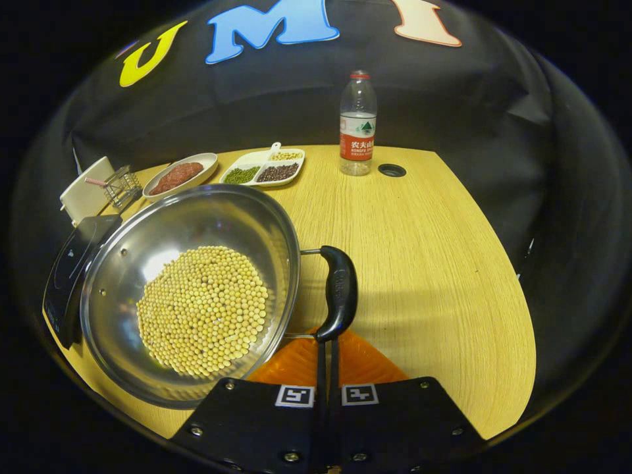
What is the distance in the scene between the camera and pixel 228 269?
22.3 centimetres

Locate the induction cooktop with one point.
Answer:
[67,270]

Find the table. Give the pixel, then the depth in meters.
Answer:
(428,264), 0.222 meters

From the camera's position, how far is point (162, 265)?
23.0 centimetres

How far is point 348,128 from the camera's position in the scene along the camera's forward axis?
1.024 feet

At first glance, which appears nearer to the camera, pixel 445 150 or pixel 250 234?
pixel 250 234

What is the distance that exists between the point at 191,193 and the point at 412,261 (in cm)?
29.5

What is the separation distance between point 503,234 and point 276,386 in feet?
2.50

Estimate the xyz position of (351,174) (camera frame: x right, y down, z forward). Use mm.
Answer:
(65, -134, 377)

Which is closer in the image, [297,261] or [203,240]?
[297,261]

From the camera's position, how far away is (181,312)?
185 millimetres

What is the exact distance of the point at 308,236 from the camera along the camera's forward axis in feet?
0.90

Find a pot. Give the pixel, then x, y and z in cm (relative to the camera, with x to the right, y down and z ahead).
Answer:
(191,297), at (-14.0, 7.5, 19.9)

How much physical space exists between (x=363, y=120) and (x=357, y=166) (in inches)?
3.99

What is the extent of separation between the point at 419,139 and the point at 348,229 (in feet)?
1.25

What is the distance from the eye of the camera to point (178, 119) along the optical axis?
448 mm

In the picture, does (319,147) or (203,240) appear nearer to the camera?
(203,240)

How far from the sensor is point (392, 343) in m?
0.16

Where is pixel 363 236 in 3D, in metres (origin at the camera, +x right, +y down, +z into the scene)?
(0.061, -0.001, 0.264)

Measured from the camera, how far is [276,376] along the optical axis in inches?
3.11
